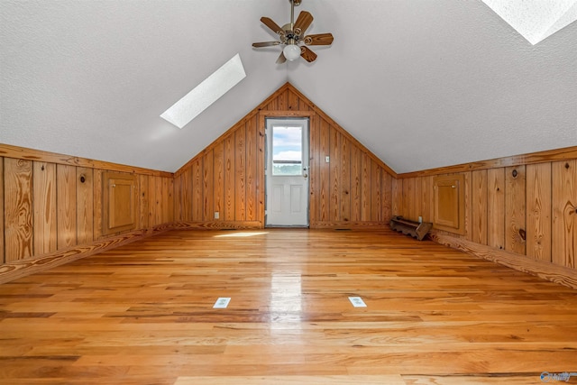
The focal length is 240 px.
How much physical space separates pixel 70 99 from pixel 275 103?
9.63ft

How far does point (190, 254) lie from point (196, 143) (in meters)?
1.89

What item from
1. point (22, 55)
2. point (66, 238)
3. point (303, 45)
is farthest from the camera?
point (303, 45)

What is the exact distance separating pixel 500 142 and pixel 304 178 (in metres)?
2.63

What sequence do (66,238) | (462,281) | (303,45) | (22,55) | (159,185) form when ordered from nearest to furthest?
(22,55) < (462,281) < (66,238) < (303,45) < (159,185)

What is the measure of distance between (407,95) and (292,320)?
2.25 metres

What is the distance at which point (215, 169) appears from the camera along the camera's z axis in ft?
13.3

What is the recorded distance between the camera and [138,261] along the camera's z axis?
216cm

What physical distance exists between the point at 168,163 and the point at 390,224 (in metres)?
3.60

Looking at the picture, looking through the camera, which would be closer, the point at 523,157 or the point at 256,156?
the point at 523,157

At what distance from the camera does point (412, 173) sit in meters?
3.60

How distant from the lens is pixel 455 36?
1.55 meters

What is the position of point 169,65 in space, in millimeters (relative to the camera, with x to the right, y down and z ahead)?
(-983, -1054, 1993)

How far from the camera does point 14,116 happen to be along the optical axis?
1.46 metres

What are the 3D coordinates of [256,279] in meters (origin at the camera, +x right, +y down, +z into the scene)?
(-0.23, 0.62, 1.70)

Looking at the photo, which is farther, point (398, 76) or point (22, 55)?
point (398, 76)

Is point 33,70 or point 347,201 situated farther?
point 347,201

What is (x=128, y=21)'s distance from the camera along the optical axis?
144 cm

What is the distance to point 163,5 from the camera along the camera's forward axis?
1.53m

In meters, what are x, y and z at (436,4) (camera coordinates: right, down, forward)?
(0.93, -1.18, 1.51)

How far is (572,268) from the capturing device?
1572mm

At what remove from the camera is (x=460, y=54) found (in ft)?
5.30

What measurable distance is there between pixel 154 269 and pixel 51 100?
1.34m
